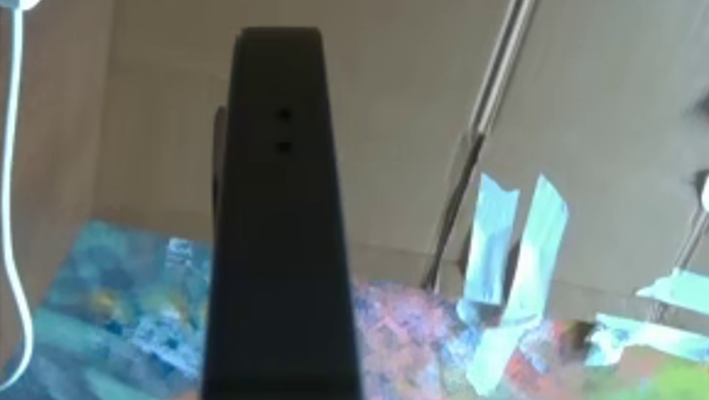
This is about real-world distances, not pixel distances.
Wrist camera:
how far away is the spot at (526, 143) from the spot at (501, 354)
30.5 cm.
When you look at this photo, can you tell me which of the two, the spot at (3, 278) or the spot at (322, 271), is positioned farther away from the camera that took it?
The spot at (3, 278).
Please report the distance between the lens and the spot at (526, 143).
98.3 cm.
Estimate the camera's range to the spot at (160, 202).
97.1 cm.
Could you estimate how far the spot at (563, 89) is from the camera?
95.9 cm.
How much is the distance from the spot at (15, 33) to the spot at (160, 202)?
48.0 cm.
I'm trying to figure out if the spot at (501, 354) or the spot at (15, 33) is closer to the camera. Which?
The spot at (15, 33).
